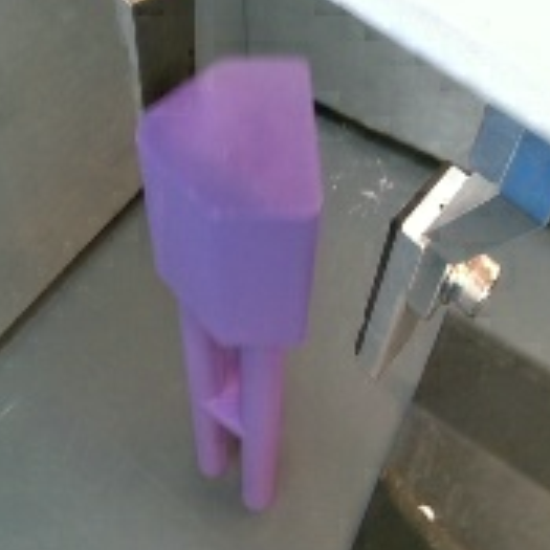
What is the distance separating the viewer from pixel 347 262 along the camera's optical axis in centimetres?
32.0

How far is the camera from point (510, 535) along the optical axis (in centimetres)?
22.8

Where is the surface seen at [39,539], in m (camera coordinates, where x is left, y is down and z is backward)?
(0.113, 0.095, -0.220)

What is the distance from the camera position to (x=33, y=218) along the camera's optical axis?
28.7 cm

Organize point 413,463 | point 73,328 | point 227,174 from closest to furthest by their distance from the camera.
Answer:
point 227,174 < point 413,463 < point 73,328

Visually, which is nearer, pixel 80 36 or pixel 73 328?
pixel 73 328

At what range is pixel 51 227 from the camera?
0.966ft

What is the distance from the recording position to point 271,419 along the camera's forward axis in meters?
0.19

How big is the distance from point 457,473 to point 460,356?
43 millimetres

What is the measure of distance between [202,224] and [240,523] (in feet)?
0.48

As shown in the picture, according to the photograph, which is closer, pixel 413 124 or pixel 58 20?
pixel 58 20

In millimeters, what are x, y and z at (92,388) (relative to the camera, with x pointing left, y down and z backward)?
(101, 47, -263)

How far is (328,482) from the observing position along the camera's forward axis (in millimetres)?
244

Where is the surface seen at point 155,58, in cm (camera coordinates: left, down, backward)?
(3.5, -4.7, -14.3)

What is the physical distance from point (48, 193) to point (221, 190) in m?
0.21

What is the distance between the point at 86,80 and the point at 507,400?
0.28 meters

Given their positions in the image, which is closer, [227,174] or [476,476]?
[227,174]

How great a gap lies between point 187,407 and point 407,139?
21.9cm

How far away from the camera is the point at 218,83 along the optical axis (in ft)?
0.48

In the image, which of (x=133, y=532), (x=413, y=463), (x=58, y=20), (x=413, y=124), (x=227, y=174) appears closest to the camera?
(x=227, y=174)

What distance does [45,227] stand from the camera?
29.2 cm

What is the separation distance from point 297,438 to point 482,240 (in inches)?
6.59

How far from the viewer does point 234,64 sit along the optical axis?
0.497ft
